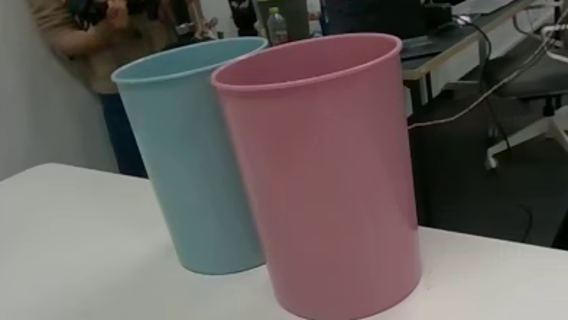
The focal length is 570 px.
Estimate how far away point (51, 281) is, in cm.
64.7
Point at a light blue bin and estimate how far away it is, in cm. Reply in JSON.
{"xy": [181, 131], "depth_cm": 53.5}
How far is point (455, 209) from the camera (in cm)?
221.3
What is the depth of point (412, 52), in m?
1.54
